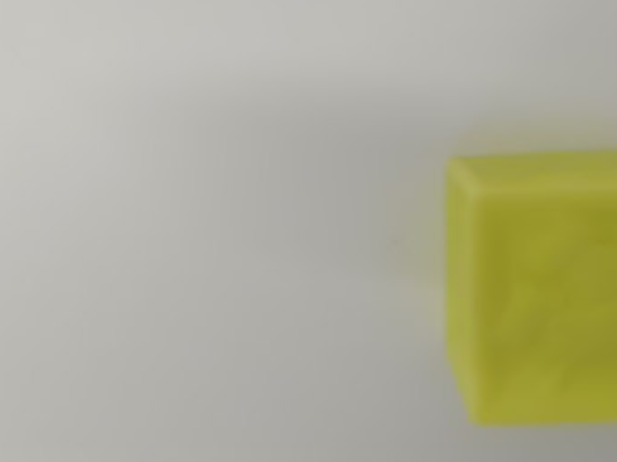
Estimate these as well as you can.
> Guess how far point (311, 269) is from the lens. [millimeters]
Approximately 252 mm.
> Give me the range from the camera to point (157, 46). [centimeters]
Approximately 24.0 cm.
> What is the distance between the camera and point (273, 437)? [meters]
Approximately 0.263 m.
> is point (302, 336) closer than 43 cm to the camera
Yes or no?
Yes.
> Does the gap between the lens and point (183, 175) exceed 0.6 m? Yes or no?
No.
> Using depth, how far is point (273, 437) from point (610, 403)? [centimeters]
Approximately 10.0 cm.
